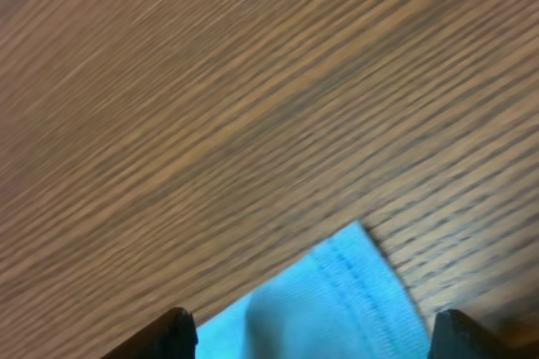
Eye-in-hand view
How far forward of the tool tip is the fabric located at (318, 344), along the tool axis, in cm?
1.0 cm

